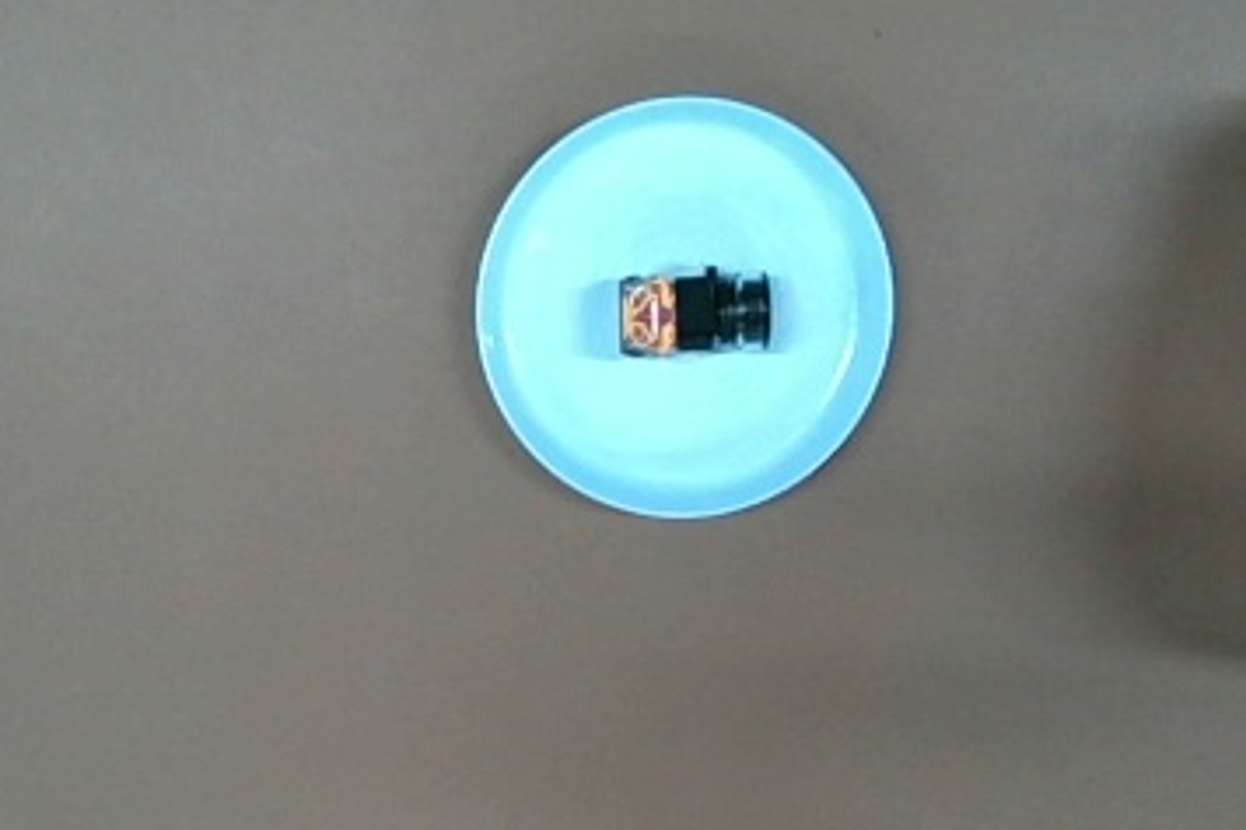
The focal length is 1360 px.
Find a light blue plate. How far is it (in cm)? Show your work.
Pixel: (670, 180)
Opposite edges: (684, 99), (684, 516)
Size in pixels = 516 - 99 = 417 px
Actual size ~ 18.5 cm
Depth = focal length * actual size / size in pixels = 1360 * 18.5 / 417 = 60.3 cm
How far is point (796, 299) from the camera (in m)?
0.61
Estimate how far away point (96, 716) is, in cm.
67.1
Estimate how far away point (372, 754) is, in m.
0.67
